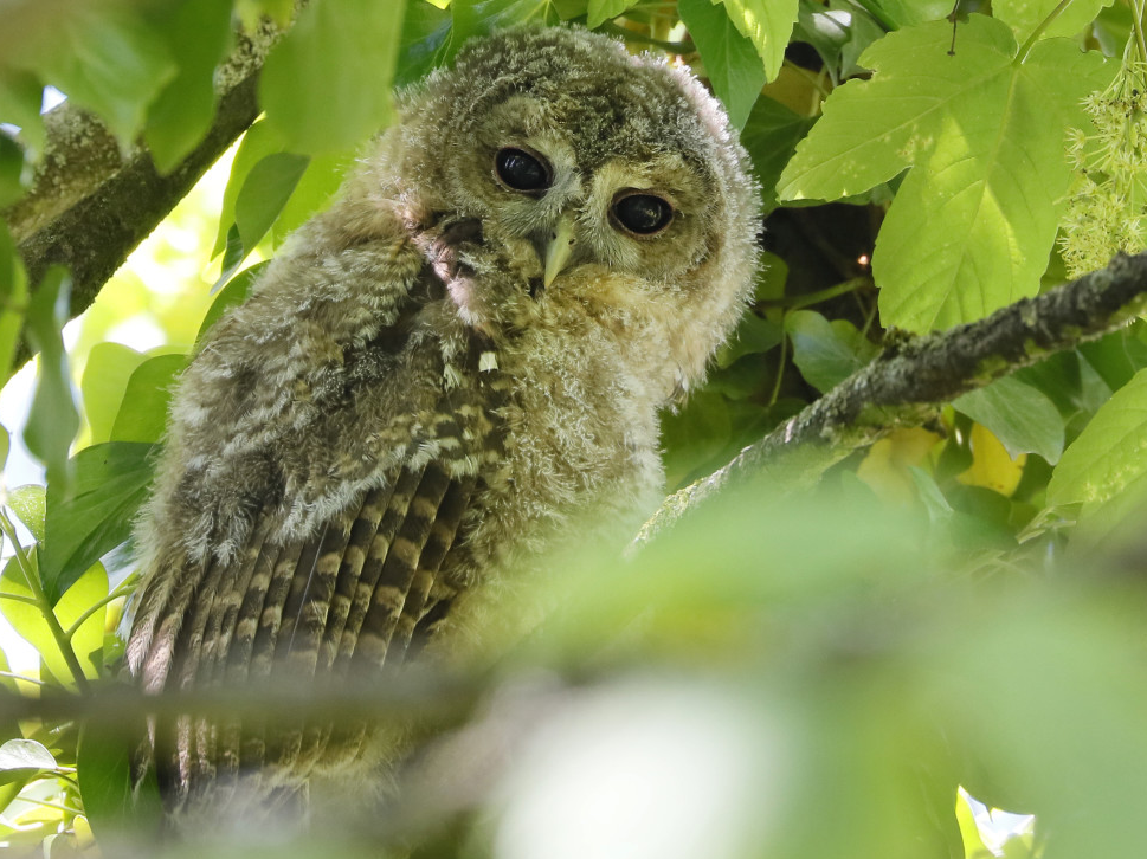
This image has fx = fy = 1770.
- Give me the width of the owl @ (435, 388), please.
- About 13.3 centimetres.
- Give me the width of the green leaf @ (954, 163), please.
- About 8.7 centimetres.
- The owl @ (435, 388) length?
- About 26.2 centimetres.
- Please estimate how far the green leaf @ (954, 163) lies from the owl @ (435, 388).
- About 15.8 centimetres.
